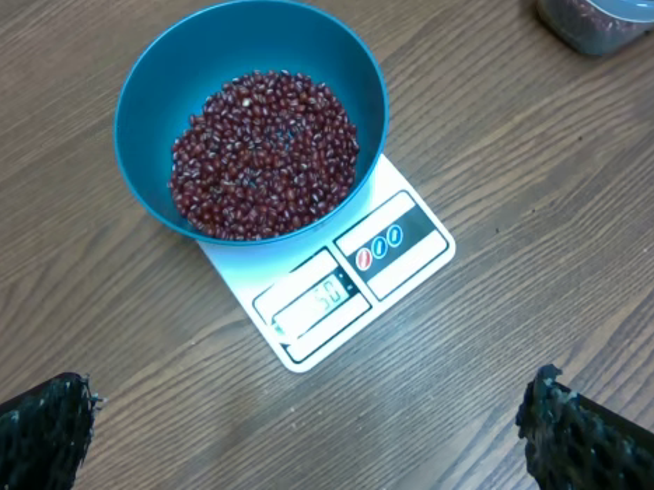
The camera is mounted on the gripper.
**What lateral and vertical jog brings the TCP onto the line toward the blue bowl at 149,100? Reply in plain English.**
Aligning the claw with the blue bowl at 149,100 in the gripper's own frame takes 10.9 centimeters to the left and 2.2 centimeters up.

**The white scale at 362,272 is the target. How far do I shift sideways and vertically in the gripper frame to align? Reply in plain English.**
Aligning the claw with the white scale at 362,272 in gripper coordinates takes 3.6 centimeters to the right and 9.5 centimeters down.

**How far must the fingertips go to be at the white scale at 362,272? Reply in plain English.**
Straight-line range from the fingertips to the white scale at 362,272: 23.8 centimeters.

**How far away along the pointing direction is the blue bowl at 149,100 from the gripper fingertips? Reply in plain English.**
Along where the gripper points, the separation between its tips and the blue bowl at 149,100 is 24.2 centimeters.

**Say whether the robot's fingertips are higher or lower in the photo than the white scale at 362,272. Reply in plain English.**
In the photo, the robot's fingertips appear lower than the white scale at 362,272.

